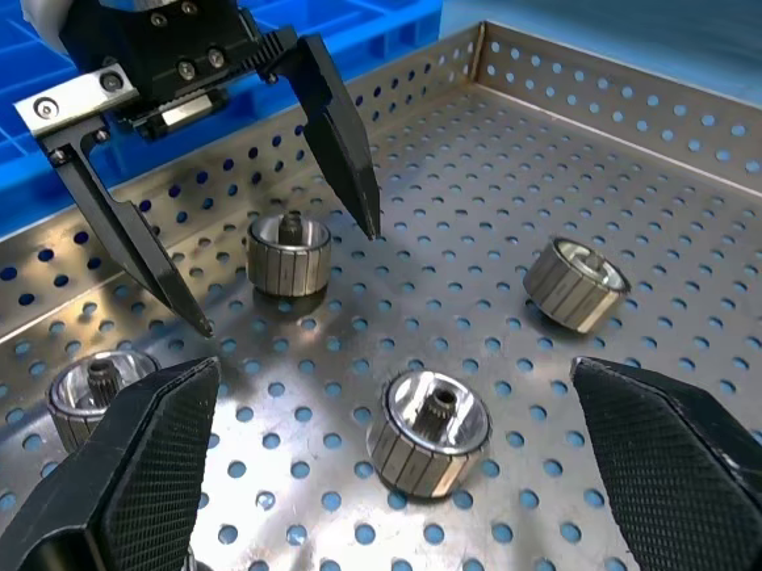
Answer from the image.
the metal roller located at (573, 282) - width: 1.4 inches
